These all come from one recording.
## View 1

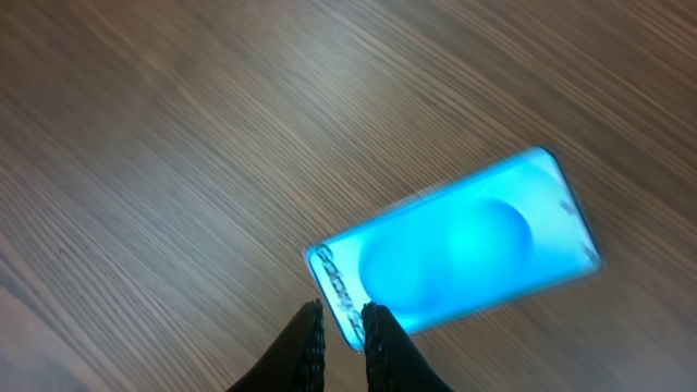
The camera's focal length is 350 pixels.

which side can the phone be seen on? right
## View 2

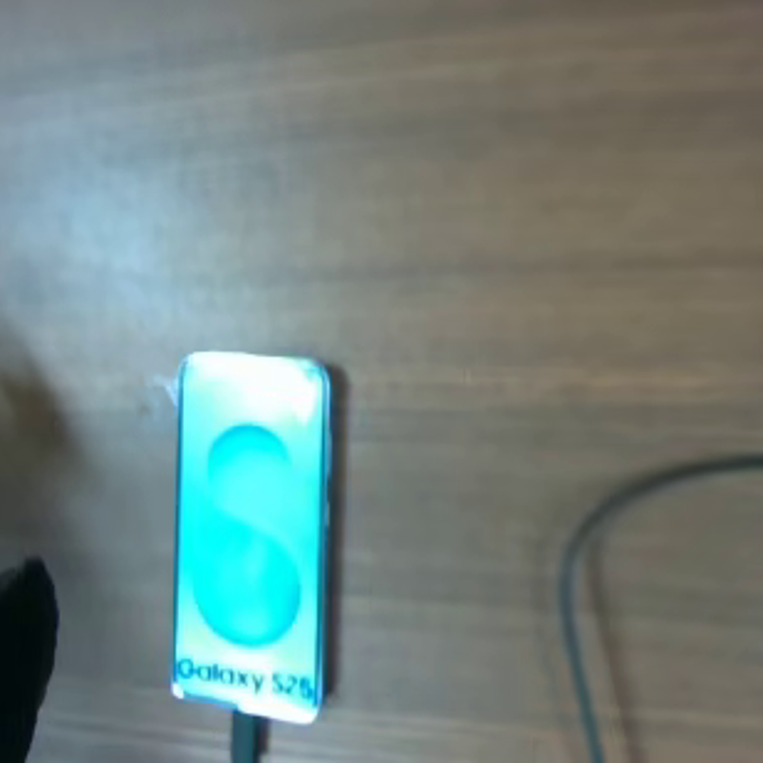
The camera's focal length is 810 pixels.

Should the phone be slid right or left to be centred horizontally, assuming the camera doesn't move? right
